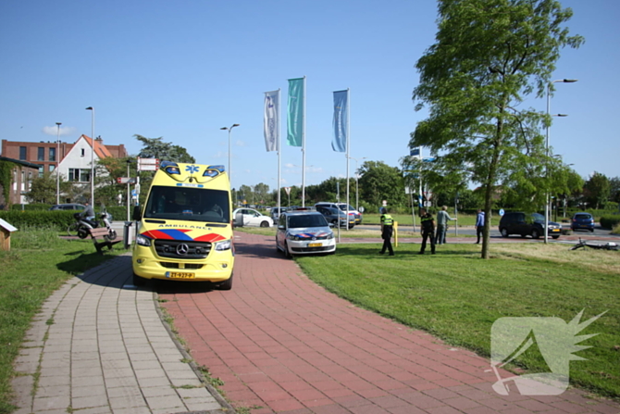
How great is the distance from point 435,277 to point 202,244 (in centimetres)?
581

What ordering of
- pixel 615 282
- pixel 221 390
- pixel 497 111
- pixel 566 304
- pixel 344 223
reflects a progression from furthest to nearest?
pixel 344 223, pixel 497 111, pixel 615 282, pixel 566 304, pixel 221 390

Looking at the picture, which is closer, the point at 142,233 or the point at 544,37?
the point at 142,233

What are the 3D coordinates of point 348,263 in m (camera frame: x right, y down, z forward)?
(1.19, 1.75, 14.64)

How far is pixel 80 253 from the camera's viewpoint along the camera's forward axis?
49.1 feet

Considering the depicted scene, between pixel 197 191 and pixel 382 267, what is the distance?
5952mm

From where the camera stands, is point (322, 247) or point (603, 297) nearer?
point (603, 297)

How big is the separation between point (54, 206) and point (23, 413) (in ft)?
137

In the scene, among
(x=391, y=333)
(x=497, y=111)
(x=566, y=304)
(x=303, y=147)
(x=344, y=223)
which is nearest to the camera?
(x=391, y=333)

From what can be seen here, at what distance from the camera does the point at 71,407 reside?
3967 millimetres

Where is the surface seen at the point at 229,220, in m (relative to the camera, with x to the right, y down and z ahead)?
(-1.78, 0.31, 10.36)

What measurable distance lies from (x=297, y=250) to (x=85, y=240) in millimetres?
10033

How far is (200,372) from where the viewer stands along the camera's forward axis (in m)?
4.95

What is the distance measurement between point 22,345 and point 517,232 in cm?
3174

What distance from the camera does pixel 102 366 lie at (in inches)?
197

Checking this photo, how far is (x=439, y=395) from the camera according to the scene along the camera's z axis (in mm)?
4482

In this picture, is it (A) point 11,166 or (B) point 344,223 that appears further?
(A) point 11,166

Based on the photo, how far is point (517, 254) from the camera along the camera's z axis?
17855mm

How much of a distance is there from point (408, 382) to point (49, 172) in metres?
64.4

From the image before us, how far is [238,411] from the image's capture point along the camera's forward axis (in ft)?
13.3

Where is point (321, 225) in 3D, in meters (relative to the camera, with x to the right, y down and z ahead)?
(0.43, 0.69, 17.63)

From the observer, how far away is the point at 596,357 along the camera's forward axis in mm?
5478

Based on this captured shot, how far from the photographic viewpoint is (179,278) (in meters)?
9.17
